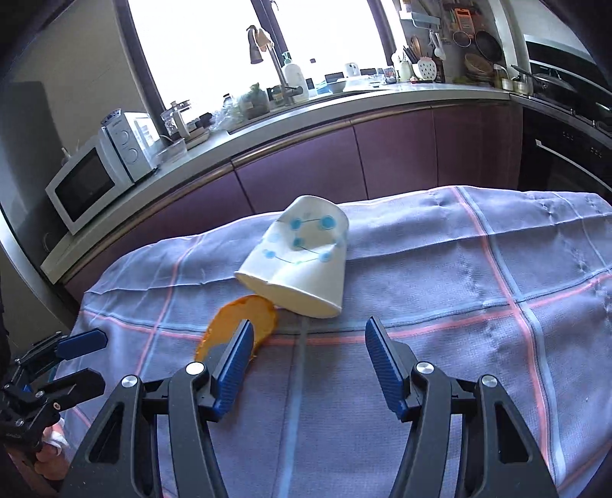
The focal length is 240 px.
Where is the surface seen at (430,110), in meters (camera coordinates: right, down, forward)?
(0.414, -0.519, 0.579)

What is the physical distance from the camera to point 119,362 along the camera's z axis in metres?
0.185

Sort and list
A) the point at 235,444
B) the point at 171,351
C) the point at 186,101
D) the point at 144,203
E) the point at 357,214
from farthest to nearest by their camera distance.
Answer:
the point at 186,101, the point at 144,203, the point at 357,214, the point at 171,351, the point at 235,444

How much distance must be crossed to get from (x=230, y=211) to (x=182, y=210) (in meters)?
0.129

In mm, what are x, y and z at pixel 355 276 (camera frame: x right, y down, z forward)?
(38, 9, 184)

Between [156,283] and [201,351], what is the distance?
0.170m

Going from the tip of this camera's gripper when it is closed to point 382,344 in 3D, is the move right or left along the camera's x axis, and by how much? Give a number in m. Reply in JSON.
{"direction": "right", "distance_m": 0.031}

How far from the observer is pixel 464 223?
0.178 metres

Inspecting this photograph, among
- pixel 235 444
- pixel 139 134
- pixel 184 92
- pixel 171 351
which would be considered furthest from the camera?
pixel 184 92

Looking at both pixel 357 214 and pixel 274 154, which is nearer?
pixel 357 214

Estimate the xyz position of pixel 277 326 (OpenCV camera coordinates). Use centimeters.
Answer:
(-2.2, 4.7, 17.3)

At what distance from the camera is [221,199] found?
55.2 cm

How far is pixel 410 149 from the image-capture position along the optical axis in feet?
2.119

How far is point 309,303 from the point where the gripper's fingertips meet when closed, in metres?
0.022

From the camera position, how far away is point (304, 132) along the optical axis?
0.524 metres

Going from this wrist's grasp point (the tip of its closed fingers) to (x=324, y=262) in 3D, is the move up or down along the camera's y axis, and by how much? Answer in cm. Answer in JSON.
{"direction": "up", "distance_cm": 3.8}

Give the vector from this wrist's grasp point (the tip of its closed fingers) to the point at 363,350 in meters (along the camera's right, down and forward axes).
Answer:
(0.035, 0.019, 0.013)

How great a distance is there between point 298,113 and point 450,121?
0.578m

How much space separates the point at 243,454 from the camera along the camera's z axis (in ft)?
0.355

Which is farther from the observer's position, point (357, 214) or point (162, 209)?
point (162, 209)

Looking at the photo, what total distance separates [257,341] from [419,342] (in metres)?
0.112

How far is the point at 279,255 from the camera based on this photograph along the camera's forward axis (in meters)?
0.165

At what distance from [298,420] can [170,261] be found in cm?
25.4

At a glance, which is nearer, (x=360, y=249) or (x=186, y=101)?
(x=360, y=249)

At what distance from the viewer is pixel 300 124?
0.508 metres

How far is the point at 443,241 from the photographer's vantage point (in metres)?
0.175

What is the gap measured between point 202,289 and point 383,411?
20.4 centimetres
